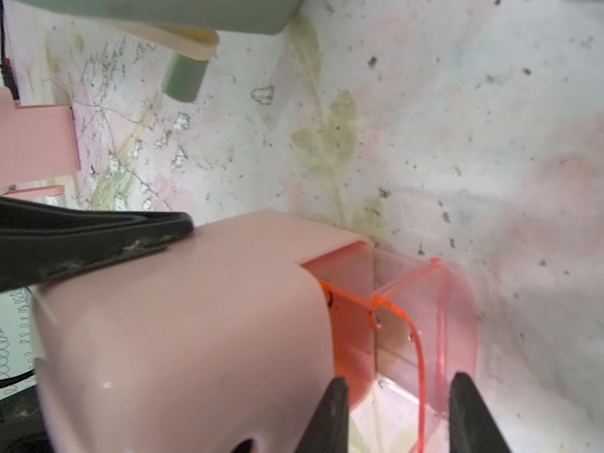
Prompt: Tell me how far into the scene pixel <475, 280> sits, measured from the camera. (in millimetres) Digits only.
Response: 106

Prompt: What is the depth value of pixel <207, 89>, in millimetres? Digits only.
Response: 191

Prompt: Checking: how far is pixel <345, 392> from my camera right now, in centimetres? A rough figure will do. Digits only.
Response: 9

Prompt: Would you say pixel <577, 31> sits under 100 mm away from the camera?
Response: Yes

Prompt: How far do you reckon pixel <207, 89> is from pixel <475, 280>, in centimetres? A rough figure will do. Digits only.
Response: 14

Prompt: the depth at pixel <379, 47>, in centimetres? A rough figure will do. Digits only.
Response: 11

